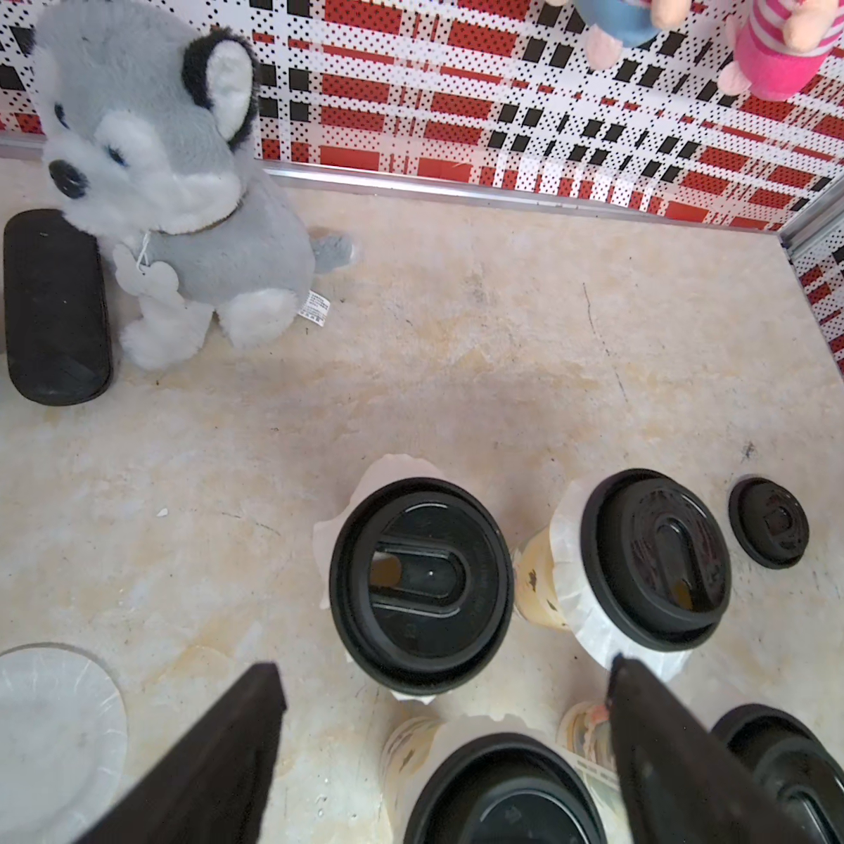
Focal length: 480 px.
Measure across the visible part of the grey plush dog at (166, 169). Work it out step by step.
Real span ≈ 11.3 cm
Endpoints: (64, 214), (251, 133)
Span in pixels = √((251 - 64)² + (214 - 133)²) = 204 px
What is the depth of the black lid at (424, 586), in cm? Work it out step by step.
Real span ≈ 8.2 cm
Endpoints: (329, 586), (511, 586)
Span in pixels = 511 - 329 = 182 px
Depth = focal length · real span / span in pixels = 480 · 8.2 / 182 = 21.6 cm
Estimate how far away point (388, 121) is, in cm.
52.4
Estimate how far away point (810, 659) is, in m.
0.46
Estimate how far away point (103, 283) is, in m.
0.39
